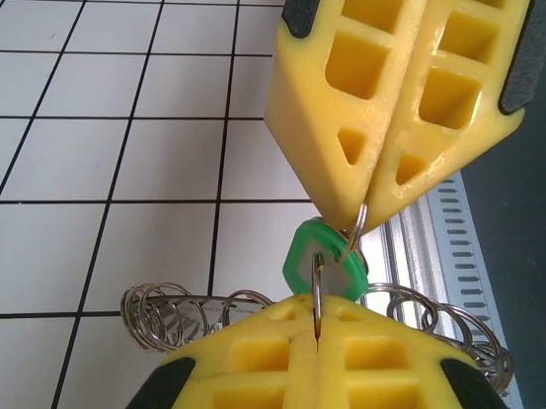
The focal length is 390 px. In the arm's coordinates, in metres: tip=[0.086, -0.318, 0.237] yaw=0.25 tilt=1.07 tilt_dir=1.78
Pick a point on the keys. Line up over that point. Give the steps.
Keys: at (299, 259)
Where the gripper would land: (291, 400)
Gap right in the picture: about -0.003 m
Gap up in the picture: about 0.018 m
Picture right, in the arm's axes = (cos(yaw), sin(yaw)) = (cos(0.25), sin(0.25)) = (0.969, 0.247)
Picture up, in the arm's axes = (-sin(yaw), cos(yaw)) = (-0.247, 0.969)
Move = gap right * picture right + gap up * picture up = -0.003 * (0.969, 0.247) + 0.018 * (-0.247, 0.969) = (-0.007, 0.017) m
Goal = tip + move = (0.086, -0.318) + (-0.007, 0.017) = (0.079, -0.301) m
Length of the move = sqrt((-0.007)^2 + 0.017^2) = 0.018 m
Already lined up (within 0.02 m)? 0.018 < 0.02, so yes
